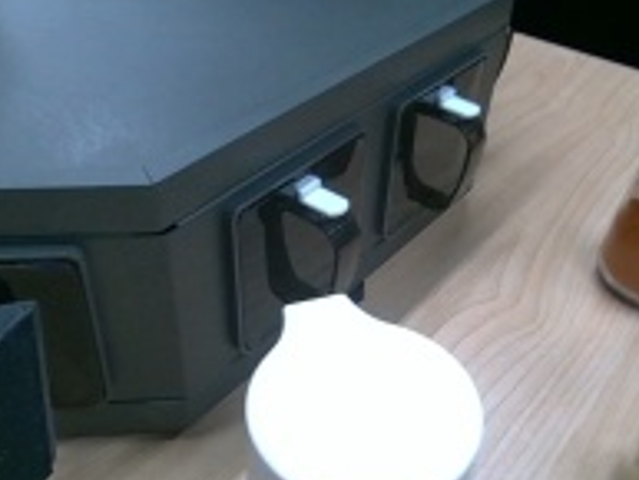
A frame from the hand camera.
From the lens, pixel (283, 276) is about 13 inches away.
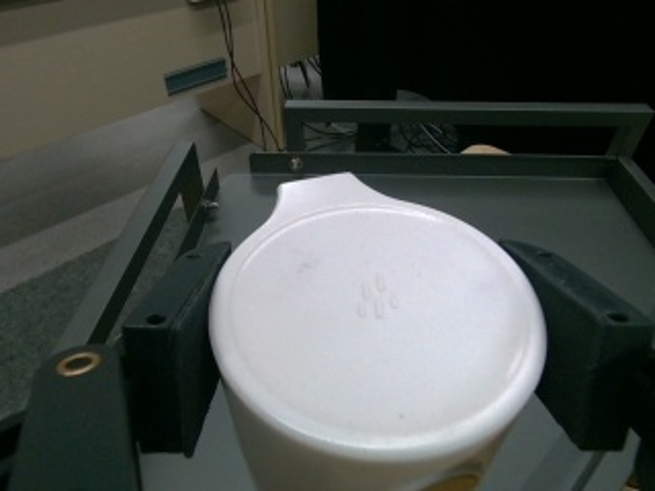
From the lens, pixel (400, 226) is about 4 inches away.
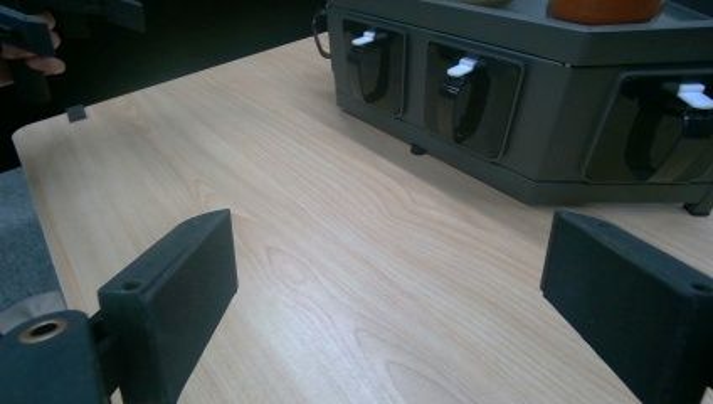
From the lens, pixel (648, 130) is about 10 inches away.
